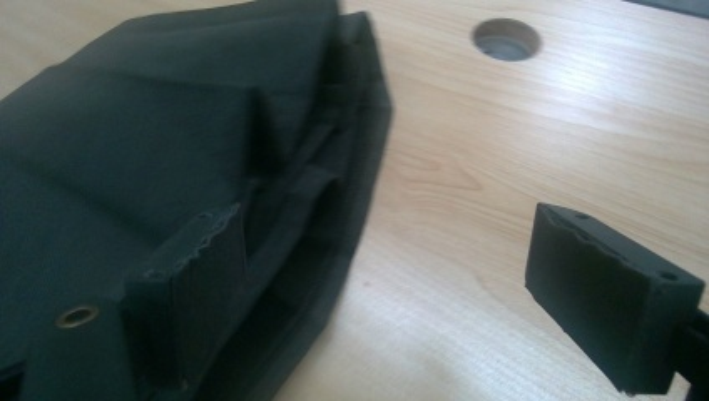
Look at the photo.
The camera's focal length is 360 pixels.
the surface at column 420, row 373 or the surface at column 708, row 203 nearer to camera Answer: Closer: the surface at column 420, row 373
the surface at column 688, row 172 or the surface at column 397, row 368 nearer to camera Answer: Closer: the surface at column 397, row 368
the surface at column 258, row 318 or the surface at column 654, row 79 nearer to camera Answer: Closer: the surface at column 258, row 318
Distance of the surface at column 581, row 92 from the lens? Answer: The camera is 236 mm from the surface at column 581, row 92.
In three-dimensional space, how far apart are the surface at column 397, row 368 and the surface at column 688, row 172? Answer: They're about 196 mm apart.
